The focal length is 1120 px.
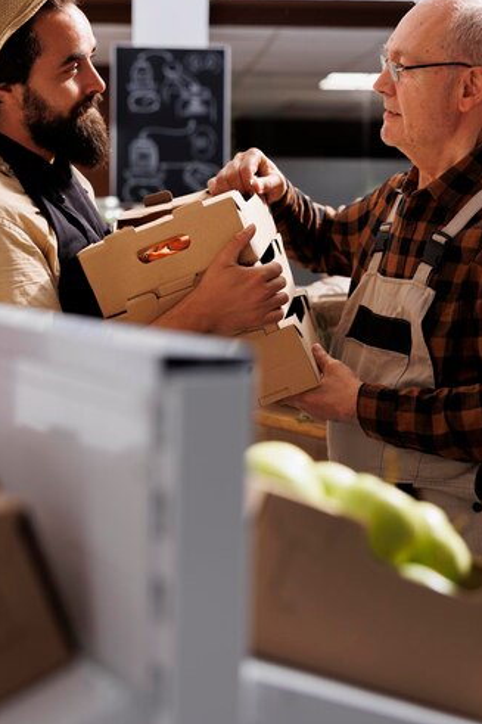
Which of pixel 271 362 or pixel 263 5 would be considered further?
pixel 263 5

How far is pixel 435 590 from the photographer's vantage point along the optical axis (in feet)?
3.47

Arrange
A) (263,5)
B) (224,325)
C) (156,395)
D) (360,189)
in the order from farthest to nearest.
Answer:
(360,189), (263,5), (224,325), (156,395)

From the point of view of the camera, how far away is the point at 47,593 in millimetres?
912

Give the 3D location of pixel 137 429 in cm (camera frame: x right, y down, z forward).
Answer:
(-7, 5, 77)

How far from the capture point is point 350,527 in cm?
101

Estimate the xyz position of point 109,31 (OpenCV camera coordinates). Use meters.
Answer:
(-0.81, -2.05, 6.88)

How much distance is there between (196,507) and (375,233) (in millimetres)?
1818

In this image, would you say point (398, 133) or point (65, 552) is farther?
point (398, 133)

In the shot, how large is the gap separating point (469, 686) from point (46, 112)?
1.66 metres

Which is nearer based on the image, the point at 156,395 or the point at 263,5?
the point at 156,395

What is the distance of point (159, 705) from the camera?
0.80 meters

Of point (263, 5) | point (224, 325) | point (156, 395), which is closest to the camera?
point (156, 395)

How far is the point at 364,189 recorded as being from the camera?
8.88 meters

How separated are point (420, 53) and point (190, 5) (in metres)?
4.55

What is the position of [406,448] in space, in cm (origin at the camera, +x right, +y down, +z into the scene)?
(33, 17, 222)

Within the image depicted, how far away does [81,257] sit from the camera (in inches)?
79.1

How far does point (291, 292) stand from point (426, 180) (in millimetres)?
378

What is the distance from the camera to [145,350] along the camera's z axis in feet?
2.49

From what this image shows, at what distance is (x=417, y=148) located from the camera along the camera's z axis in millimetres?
2287

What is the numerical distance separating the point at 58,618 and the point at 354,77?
7.95 m

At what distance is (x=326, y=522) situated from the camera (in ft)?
3.33

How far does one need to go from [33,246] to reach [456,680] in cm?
126
